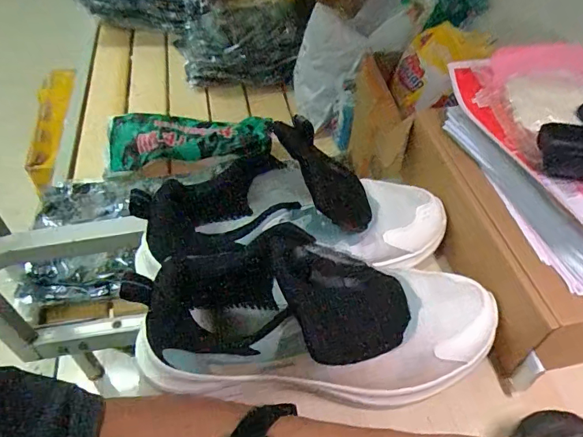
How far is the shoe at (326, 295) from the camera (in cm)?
33.9
